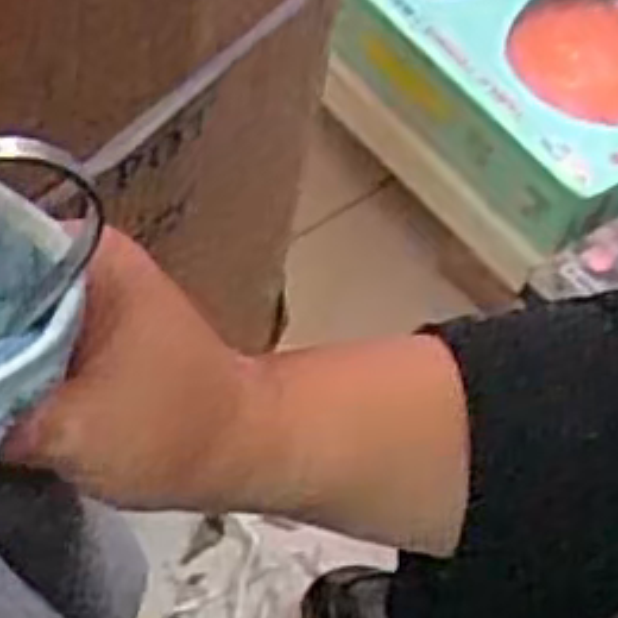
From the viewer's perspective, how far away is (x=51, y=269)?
14.57 inches

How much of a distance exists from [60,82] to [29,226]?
0.754ft

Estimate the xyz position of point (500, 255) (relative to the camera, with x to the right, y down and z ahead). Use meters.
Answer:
(0.154, -0.043, 1.191)

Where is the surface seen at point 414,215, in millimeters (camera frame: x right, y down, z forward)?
(85, -76, 1193)

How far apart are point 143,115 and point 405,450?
267mm

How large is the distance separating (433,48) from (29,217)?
0.829 m

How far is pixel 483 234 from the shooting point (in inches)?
47.09

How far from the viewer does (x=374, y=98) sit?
115.0 centimetres

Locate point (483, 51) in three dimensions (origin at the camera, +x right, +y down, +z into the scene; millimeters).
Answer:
(137, -204, 1170)

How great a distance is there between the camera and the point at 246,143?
2.569 feet

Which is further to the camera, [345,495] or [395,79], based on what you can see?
[395,79]

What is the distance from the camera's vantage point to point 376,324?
1.221 m

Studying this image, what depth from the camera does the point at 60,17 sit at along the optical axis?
1.815 ft

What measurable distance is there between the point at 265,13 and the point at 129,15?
106 mm

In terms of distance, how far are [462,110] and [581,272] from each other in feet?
0.564

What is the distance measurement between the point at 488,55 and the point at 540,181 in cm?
12.7

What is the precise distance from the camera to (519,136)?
112.2 cm

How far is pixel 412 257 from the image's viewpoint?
47.50 inches

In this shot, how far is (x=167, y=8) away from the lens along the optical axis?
0.616 m
